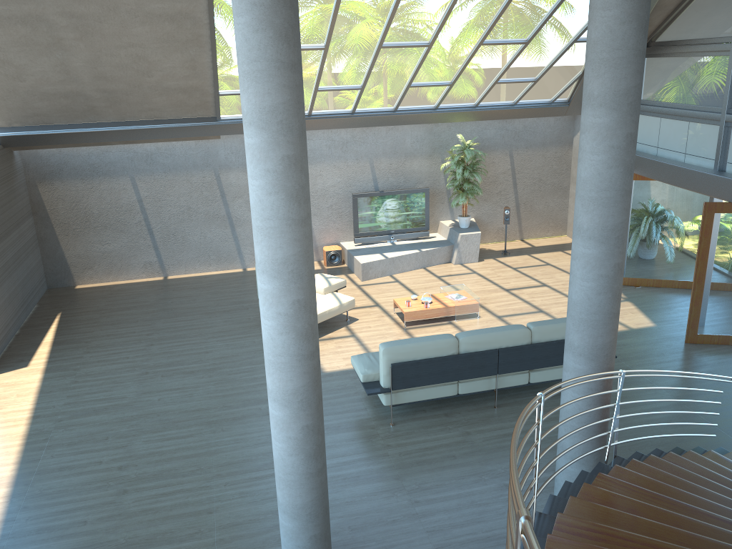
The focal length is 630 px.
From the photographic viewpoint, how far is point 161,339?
946cm

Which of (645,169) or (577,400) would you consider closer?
(577,400)

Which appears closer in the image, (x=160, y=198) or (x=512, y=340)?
(x=512, y=340)

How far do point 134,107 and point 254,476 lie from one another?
20.8 feet

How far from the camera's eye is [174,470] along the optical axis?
250 inches

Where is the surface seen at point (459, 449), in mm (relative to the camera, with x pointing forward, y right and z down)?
(6532, 961, 1801)

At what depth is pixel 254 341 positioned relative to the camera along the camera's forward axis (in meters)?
9.28

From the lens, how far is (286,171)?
3.81 meters

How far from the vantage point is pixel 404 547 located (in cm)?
524

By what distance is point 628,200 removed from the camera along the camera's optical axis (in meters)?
4.46

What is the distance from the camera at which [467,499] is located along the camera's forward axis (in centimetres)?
578

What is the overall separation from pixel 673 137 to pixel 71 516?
930 cm

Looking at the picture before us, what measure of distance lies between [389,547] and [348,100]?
745cm

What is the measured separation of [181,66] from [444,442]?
6.17 meters

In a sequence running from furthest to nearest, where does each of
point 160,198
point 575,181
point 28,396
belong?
1. point 575,181
2. point 160,198
3. point 28,396

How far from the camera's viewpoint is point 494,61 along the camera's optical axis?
9941mm

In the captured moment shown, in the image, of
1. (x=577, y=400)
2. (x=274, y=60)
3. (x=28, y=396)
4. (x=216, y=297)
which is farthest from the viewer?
(x=216, y=297)

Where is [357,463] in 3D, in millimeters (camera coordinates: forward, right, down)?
(6356, -90, 1896)

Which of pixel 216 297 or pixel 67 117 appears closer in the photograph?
pixel 67 117

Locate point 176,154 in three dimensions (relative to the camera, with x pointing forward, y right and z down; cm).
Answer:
(1172, -351, -221)

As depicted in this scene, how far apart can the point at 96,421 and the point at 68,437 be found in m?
0.37

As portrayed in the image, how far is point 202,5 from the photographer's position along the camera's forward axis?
7.55 m

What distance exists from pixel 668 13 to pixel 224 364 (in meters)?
8.17
